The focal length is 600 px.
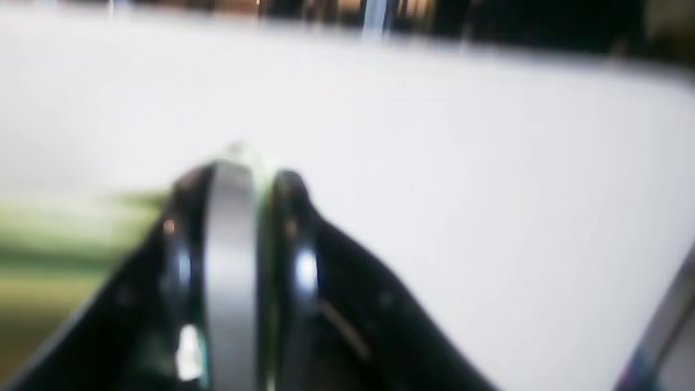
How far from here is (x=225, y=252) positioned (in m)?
0.092

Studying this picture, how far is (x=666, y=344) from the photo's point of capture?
944 mm

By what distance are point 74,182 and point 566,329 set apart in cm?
43.3

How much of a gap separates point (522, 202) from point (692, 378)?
1.929 feet

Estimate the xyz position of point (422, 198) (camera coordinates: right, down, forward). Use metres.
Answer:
(0.054, 0.004, 0.475)

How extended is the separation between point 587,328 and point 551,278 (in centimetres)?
6.6

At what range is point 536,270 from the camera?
0.511 meters

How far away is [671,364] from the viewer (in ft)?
2.985

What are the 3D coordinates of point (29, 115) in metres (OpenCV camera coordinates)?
(-0.241, -0.062, 0.429)

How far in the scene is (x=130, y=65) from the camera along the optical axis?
408 millimetres

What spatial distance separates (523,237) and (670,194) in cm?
10.0

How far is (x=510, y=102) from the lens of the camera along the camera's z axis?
428 millimetres

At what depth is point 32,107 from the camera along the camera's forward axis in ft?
1.397

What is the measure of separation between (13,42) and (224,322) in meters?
0.394

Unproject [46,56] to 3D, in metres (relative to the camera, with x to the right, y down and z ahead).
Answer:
(-0.211, -0.098, 0.403)

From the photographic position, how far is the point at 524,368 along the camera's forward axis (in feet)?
1.868

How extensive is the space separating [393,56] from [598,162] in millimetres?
165

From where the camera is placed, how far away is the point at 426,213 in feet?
1.579
